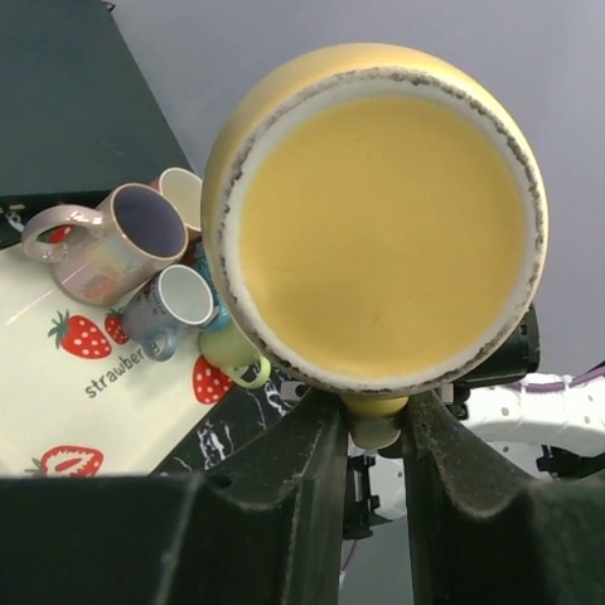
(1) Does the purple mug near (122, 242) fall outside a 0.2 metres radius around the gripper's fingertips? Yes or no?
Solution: yes
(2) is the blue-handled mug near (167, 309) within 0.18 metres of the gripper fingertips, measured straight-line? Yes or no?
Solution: no
